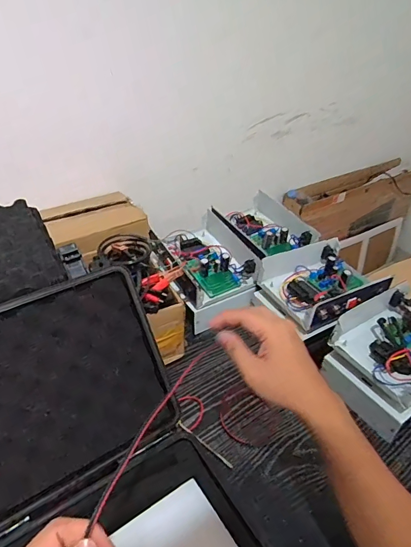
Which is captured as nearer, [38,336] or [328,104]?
[38,336]

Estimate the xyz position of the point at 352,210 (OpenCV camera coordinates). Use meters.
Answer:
(0.684, -0.292, 1.829)

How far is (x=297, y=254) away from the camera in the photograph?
2.707 feet

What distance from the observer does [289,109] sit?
5.346ft

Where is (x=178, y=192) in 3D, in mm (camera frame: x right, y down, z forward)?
(-98, -289, 1402)

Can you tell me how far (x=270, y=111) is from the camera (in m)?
1.699

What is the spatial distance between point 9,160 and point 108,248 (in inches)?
23.48

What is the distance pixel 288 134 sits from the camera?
1.625m

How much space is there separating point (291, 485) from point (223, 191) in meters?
1.044

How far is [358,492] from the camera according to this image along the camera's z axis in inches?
15.84

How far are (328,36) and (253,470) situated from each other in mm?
1549

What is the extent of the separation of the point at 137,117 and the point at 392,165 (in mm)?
1366

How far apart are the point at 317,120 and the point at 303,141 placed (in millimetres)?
98

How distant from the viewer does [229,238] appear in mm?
822

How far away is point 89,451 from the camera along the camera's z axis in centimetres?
45.4

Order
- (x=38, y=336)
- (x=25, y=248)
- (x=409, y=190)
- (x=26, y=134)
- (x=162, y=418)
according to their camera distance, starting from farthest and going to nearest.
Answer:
(x=409, y=190), (x=26, y=134), (x=25, y=248), (x=162, y=418), (x=38, y=336)

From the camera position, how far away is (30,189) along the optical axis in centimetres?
116.6

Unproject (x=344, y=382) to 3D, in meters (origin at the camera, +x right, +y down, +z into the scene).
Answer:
(0.223, 0.175, 0.632)

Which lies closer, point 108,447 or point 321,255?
point 108,447

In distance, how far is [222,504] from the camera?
448 millimetres

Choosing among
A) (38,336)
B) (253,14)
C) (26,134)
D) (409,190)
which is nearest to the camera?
(38,336)

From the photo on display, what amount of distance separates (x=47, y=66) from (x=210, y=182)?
2.011 feet
